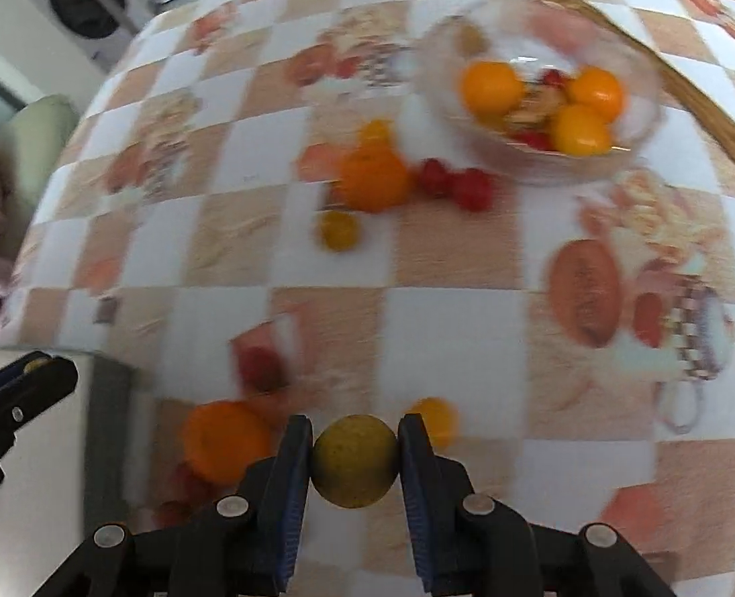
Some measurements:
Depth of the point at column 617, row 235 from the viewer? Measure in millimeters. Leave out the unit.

175

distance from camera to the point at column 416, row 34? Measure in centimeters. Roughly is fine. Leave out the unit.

26

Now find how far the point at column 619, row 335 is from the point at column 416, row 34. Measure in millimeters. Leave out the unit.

246

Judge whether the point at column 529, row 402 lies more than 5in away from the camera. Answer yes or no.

yes

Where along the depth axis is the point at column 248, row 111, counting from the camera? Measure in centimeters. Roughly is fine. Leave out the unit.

27

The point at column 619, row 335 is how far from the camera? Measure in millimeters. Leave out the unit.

160

